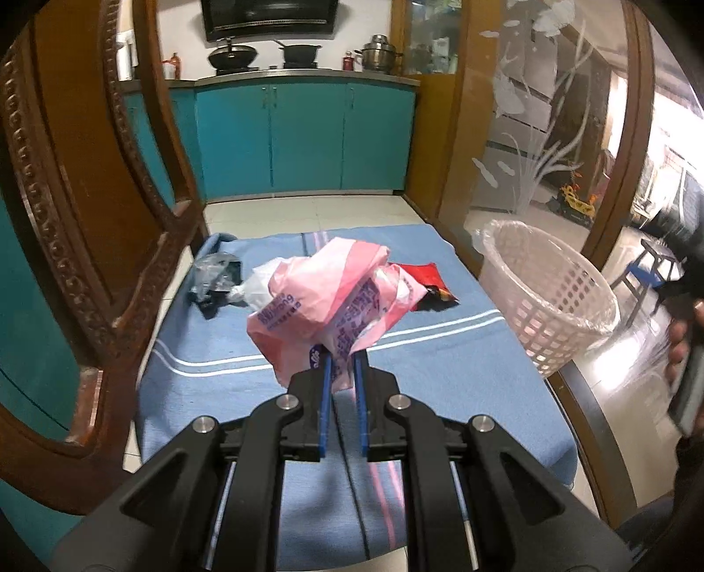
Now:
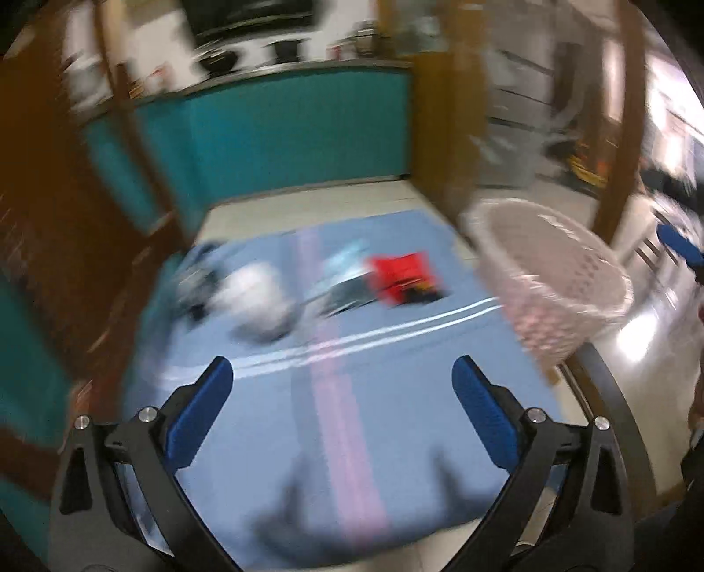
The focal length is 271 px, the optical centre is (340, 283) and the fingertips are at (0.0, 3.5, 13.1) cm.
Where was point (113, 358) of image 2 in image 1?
[136, 338]
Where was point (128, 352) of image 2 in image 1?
[150, 334]
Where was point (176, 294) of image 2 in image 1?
[198, 280]
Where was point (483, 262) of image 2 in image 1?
[486, 277]
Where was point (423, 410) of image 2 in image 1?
[445, 405]
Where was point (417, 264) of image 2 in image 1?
[435, 274]
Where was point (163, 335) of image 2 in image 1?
[179, 321]
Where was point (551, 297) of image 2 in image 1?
[550, 311]
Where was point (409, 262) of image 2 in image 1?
[427, 270]
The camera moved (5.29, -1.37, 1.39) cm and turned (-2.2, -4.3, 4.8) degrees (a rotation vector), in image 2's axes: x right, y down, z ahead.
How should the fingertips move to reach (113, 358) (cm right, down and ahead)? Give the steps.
In image 1: (136, 338)
Lens distortion: too large to triangulate
Depth by eye: about 16.7 cm
Right of the camera: about -19.8 cm
Down from the camera: about 6.5 cm
Offset = (right, down, depth) - fingertips = (-19.8, 6.5, 16.7) - (0.0, 3.5, 13.1) = (-19.8, 3.0, 3.6) cm
Between the fingers? no
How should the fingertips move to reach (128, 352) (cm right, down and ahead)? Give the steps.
In image 1: (150, 334)
Lens distortion: too large to triangulate
Depth by eye: about 18.9 cm
Right of the camera: about -19.8 cm
Down from the camera: about 6.4 cm
Offset = (right, down, depth) - fingertips = (-19.8, 6.4, 18.9) - (0.0, 3.5, 13.1) = (-19.8, 2.9, 5.8) cm
Between the fingers? no
